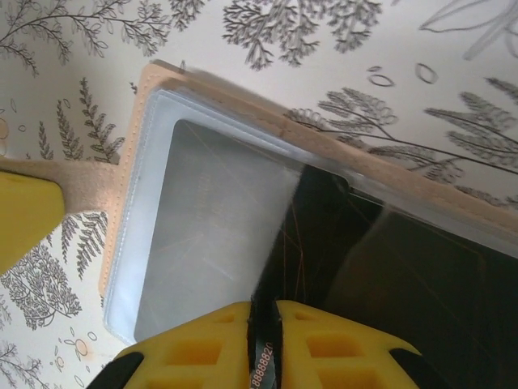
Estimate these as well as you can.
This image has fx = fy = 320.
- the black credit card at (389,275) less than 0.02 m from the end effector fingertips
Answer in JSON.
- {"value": false}
